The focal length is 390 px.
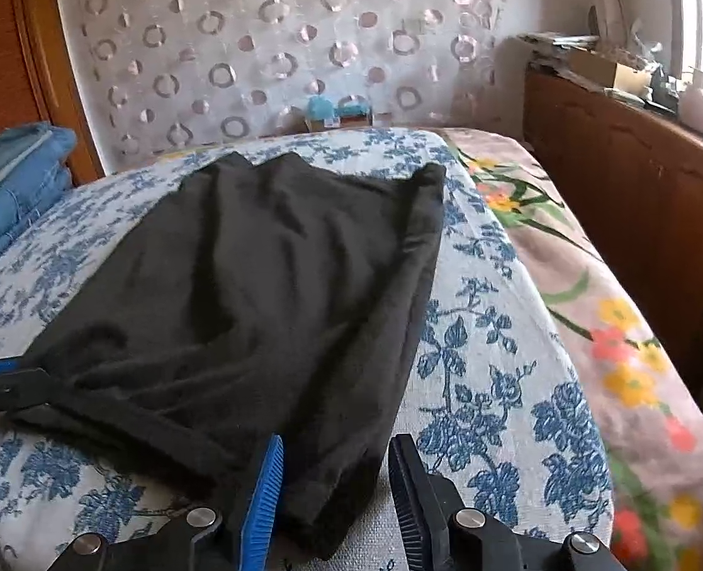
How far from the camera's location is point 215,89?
1.878 metres

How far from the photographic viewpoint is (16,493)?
0.375 ft

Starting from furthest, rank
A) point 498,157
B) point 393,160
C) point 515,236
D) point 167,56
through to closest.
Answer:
point 167,56 > point 498,157 > point 515,236 > point 393,160

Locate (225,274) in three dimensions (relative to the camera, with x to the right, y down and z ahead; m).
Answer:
(-0.070, -0.007, 0.212)

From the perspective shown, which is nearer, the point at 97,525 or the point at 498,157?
the point at 97,525

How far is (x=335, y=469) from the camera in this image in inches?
4.87

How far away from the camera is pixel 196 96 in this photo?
1.892 metres

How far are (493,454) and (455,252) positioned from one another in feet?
0.427

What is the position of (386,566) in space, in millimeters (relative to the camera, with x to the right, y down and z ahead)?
(12, 87, 101)

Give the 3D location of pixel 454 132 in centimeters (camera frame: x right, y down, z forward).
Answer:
(38.1, -57.9, 135.8)

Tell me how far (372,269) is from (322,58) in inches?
79.96

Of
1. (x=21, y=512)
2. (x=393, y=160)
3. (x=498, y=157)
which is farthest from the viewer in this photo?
(x=498, y=157)

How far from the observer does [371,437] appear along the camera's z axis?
0.441 ft

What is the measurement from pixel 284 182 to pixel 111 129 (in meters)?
2.324

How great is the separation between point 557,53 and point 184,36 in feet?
6.110

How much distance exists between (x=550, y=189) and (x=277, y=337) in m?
1.008

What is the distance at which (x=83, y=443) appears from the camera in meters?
0.142

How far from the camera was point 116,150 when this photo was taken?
201.6cm

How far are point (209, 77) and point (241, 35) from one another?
0.293m

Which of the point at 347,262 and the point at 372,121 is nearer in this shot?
the point at 347,262

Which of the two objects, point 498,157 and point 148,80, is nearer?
point 498,157

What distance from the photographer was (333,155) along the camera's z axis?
391 millimetres

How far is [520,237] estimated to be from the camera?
2.406ft
